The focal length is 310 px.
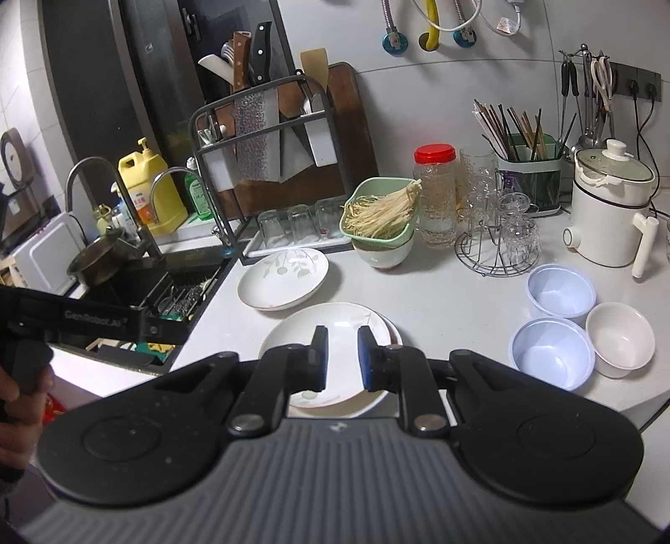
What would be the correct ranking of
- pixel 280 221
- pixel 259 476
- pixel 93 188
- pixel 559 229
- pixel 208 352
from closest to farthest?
pixel 259 476
pixel 208 352
pixel 559 229
pixel 280 221
pixel 93 188

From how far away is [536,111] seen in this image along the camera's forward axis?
22.45 inches

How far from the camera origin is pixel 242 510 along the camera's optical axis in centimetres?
3.3

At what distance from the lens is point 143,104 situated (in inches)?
31.57

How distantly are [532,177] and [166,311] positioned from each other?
39.39 inches

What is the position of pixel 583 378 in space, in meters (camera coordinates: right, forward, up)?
(0.278, 0.253, -0.140)

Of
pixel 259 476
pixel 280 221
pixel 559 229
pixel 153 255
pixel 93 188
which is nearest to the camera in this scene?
pixel 259 476

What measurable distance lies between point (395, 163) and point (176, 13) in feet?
2.68

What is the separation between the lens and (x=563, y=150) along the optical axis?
534 millimetres

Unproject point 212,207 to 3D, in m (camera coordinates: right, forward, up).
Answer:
(-0.327, 0.744, 0.125)

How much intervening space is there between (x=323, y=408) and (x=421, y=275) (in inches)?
12.28

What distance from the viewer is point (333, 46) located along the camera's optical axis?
1.889ft

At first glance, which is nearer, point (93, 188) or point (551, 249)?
point (551, 249)

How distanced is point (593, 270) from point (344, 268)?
496 millimetres

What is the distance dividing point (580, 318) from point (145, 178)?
1110mm

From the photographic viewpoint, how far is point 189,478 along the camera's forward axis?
0.04 meters

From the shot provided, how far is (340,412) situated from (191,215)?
0.92 m

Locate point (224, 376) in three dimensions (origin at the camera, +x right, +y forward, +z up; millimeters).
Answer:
(-30, 74, -32)

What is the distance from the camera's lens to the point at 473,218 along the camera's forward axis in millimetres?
560

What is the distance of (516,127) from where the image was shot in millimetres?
580

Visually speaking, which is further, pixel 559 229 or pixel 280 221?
pixel 280 221

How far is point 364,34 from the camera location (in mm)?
552

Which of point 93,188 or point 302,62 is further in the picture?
point 93,188
